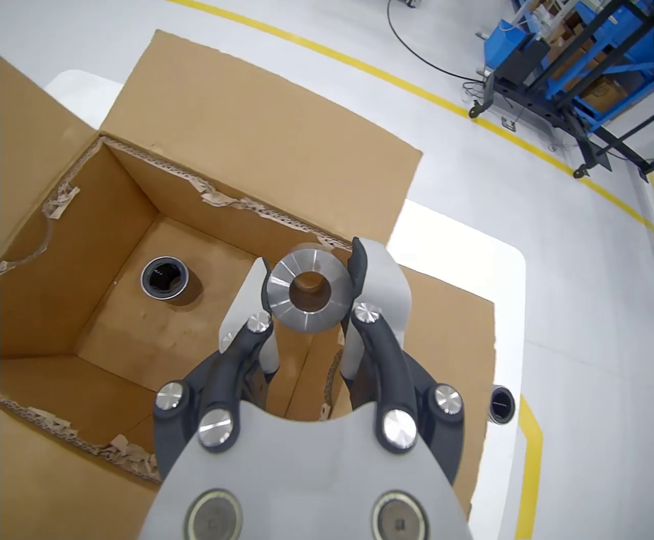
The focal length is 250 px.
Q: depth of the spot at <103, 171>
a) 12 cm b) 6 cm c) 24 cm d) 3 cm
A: c
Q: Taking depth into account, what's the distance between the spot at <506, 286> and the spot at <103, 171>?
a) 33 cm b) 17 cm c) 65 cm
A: c
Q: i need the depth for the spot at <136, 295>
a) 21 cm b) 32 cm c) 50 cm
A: b
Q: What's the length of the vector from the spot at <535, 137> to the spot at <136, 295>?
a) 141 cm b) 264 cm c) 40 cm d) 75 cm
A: b
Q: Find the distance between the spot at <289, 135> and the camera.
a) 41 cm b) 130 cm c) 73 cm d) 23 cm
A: d
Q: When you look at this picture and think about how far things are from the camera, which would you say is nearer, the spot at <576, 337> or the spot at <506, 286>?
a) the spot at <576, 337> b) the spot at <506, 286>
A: b
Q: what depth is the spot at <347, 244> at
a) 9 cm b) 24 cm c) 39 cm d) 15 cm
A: b
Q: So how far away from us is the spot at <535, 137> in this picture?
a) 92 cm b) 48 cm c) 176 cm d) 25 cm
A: c
